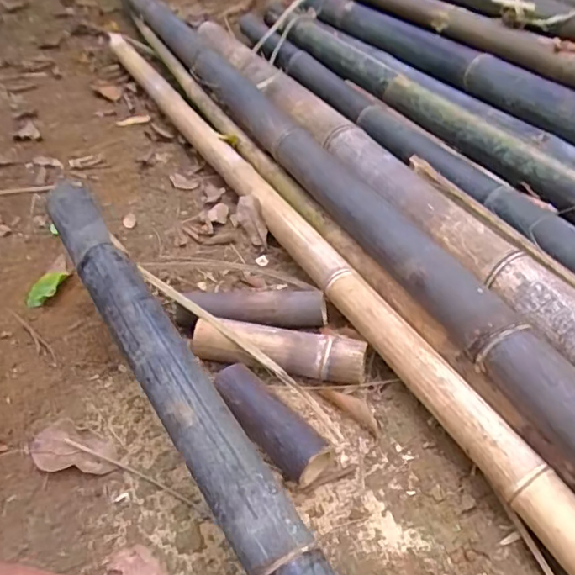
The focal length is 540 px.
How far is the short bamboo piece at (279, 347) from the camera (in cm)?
79.2
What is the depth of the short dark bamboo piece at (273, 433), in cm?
70.7
